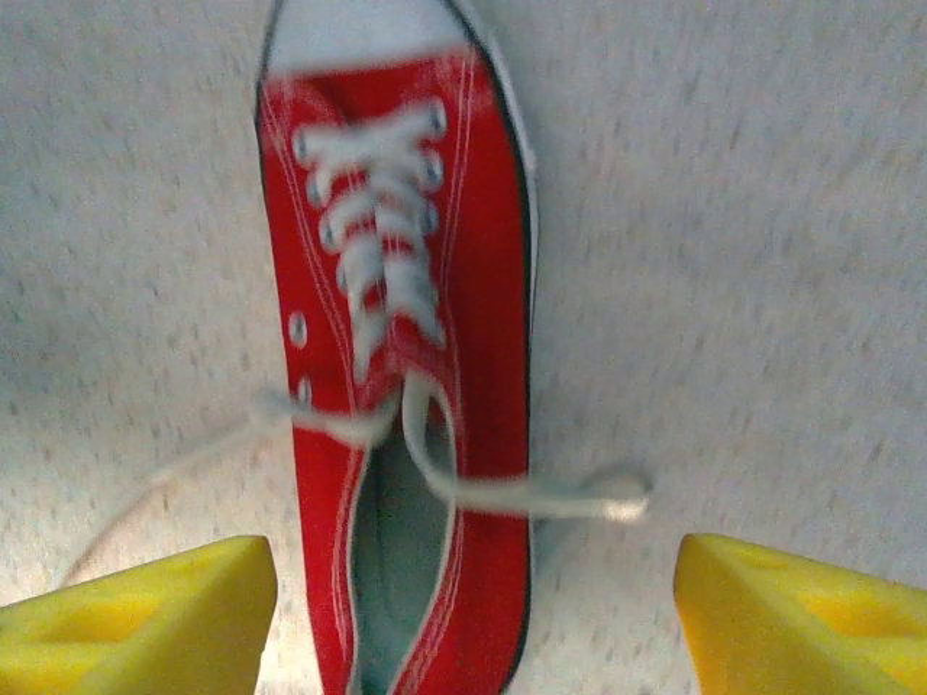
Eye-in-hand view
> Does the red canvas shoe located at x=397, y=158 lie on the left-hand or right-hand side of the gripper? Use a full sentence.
The red canvas shoe located at x=397, y=158 is positioned to the gripper's left.
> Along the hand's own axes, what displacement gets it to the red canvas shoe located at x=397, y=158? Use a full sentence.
Go 2.2 cm to the left, 4.9 cm up and 11.0 cm forward.
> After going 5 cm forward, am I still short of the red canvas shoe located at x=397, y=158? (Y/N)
Y
